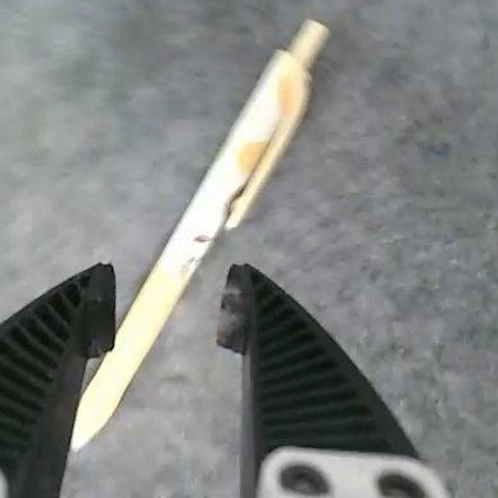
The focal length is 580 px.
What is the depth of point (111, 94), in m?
0.179
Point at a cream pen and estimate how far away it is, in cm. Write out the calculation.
Position in the image: (236, 182)
Edges: (85, 443), (322, 25)
Size in pixels = sqrt((322 - 85)^2 + (443 - 25)^2) = 481 px
True size: about 15.2 cm
Distance = focal length * true size / size in pixels = 580 * 15.2 / 481 = 18.3 cm
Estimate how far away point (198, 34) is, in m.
0.172
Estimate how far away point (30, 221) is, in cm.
18.8
